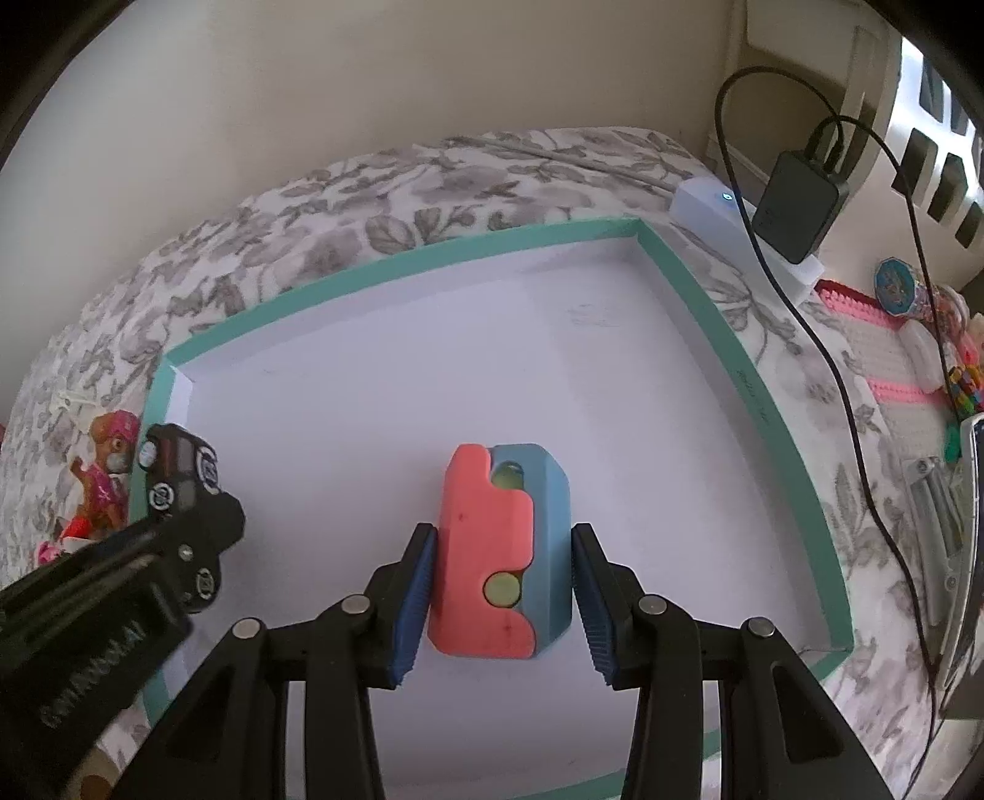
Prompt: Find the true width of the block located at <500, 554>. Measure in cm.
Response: ~4.0 cm.

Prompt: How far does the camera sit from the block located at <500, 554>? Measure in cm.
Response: ~10.4 cm.

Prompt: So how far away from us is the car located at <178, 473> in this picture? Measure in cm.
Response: ~9.6 cm.

